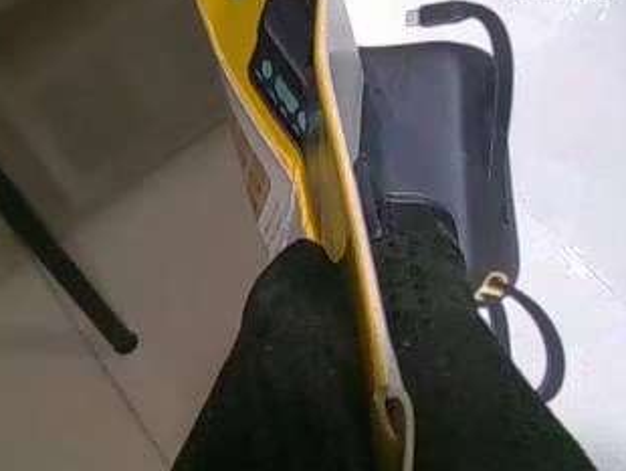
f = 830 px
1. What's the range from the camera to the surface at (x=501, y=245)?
115 millimetres.
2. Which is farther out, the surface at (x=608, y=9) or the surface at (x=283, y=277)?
The surface at (x=608, y=9).
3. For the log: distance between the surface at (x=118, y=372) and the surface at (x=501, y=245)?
813 millimetres.
